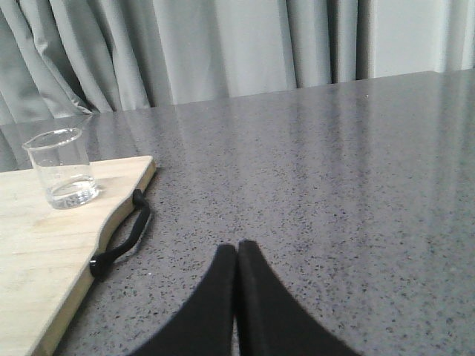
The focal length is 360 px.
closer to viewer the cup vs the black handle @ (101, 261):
The black handle.
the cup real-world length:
7.7 centimetres.
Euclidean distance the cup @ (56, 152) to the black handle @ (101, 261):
11.3 centimetres.
